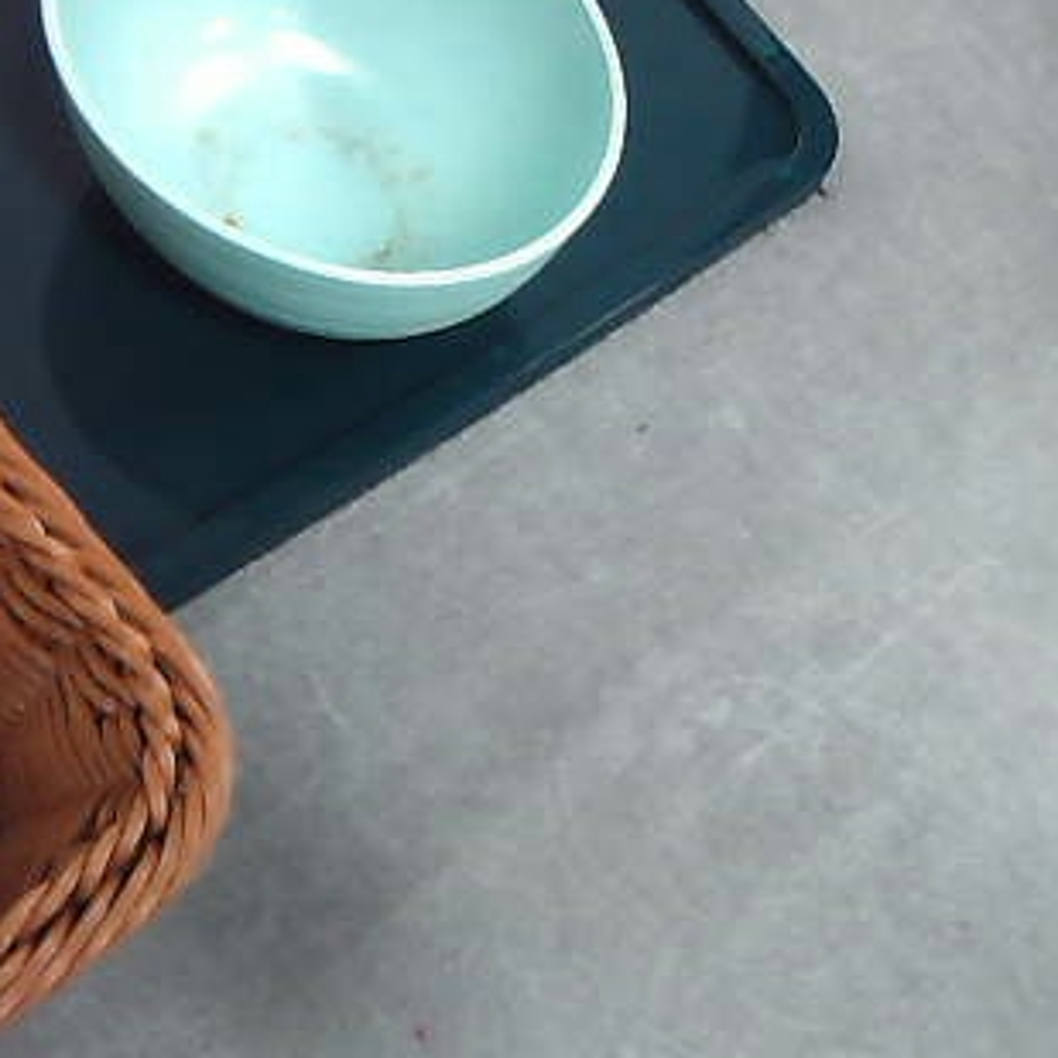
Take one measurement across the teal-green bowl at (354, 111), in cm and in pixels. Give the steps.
Actual size ≈ 11.5 cm
Opposite edges: (73, 123), (624, 123)
Size in pixels = 624 − 73 = 551 px
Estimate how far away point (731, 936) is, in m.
0.355
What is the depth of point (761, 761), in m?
0.373
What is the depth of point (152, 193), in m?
0.308
